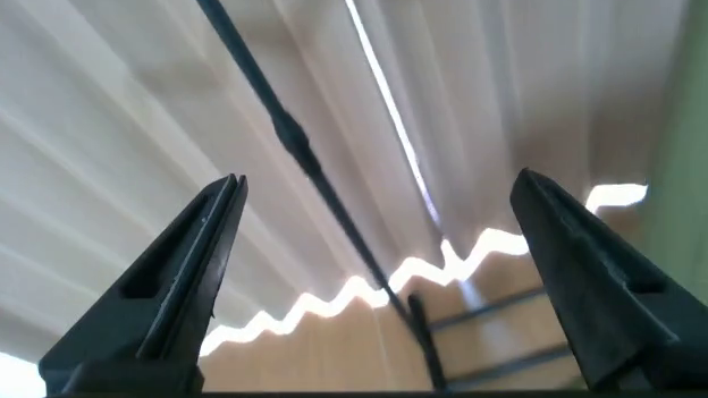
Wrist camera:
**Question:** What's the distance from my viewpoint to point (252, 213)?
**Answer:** 0.793 m

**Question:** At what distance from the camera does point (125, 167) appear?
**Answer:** 0.666 m

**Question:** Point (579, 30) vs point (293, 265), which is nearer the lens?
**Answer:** point (579, 30)

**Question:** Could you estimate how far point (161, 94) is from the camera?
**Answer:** 0.583 m

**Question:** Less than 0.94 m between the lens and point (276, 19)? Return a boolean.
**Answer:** true

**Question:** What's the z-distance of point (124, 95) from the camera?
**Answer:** 0.574 m

